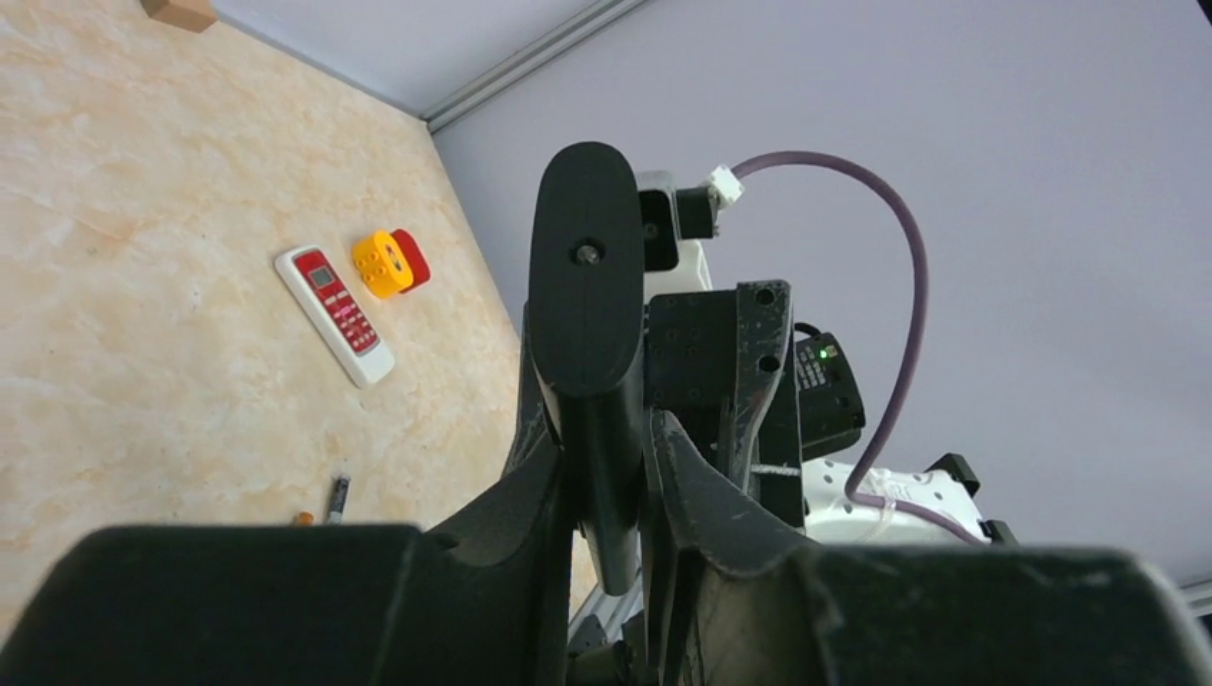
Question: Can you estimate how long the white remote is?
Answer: ~13.2 cm

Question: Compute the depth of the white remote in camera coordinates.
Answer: ~53.0 cm

